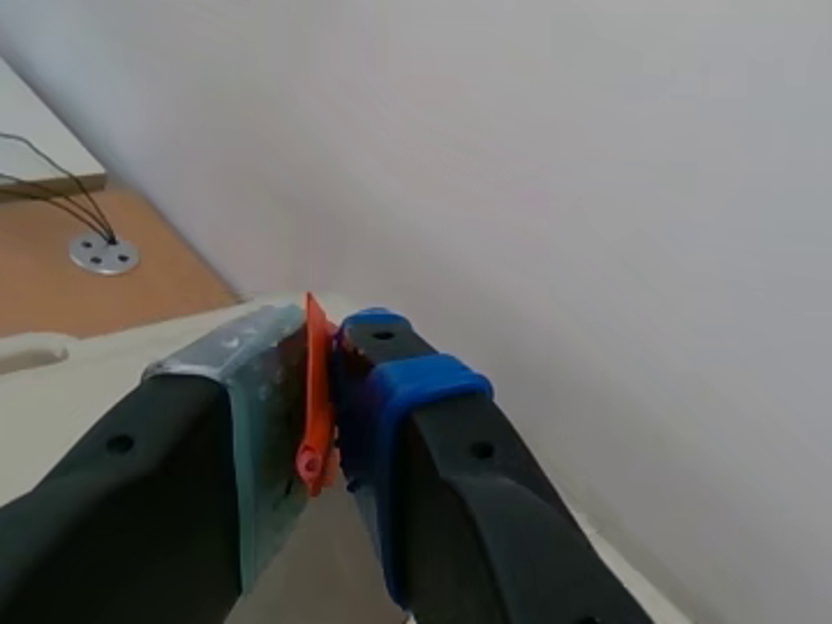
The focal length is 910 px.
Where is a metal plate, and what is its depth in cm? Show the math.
Location: (102, 257)
Endpoints: (69, 247), (136, 264)
Size in the image = sqrt((136 - 69)**2 + (264 - 247)**2) = 69 px
Real size ~ 7.3 cm
Distance = focal length * real size / size in the image = 910 * 7.3 / 69 = 96.3 cm
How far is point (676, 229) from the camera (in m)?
0.628
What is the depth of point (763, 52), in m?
0.562
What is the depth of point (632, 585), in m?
0.524
